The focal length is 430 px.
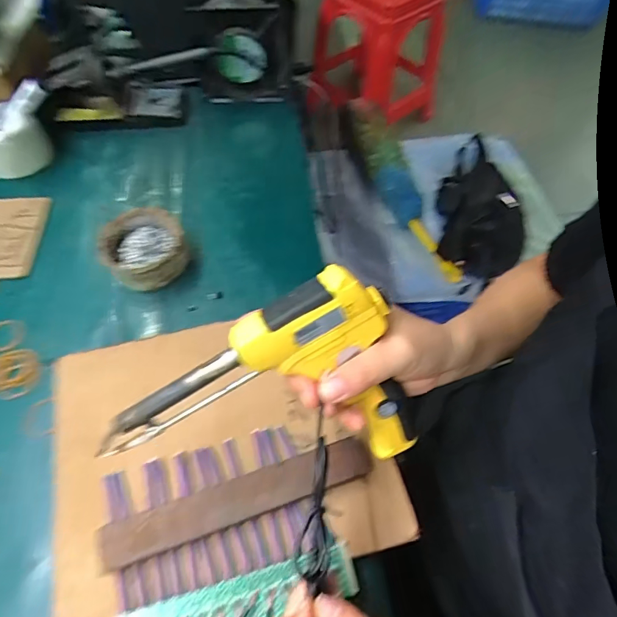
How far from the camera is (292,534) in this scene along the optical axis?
31.5 centimetres

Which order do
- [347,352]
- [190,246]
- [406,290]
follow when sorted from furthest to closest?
[406,290] → [190,246] → [347,352]

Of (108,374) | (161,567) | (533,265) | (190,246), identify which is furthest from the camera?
(190,246)

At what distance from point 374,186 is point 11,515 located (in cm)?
88.0

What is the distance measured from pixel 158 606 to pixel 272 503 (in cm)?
10.1

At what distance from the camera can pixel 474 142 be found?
1.063m

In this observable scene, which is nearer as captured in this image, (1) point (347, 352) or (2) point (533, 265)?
(1) point (347, 352)

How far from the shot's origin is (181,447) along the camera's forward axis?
34.6cm

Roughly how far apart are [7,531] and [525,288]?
1.540 ft

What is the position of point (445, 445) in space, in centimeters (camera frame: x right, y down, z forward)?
(13.6, 13.6, 42.8)

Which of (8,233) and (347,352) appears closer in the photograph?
(347,352)

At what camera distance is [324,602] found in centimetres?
23.5

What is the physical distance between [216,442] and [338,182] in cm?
79.8

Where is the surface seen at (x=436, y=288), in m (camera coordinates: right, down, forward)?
(0.261, -0.042, 0.876)

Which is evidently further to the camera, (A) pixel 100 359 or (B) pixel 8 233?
(B) pixel 8 233

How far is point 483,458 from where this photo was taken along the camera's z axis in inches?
14.11

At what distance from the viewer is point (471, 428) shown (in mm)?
379

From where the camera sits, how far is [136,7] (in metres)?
0.587

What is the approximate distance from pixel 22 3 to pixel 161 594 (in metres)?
0.728

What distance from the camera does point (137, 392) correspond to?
1.188 ft

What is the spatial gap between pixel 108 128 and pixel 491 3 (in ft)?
7.802

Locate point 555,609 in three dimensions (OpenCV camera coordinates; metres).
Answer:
(0.144, 0.176, 0.251)

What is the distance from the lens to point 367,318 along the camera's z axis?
26.0 centimetres
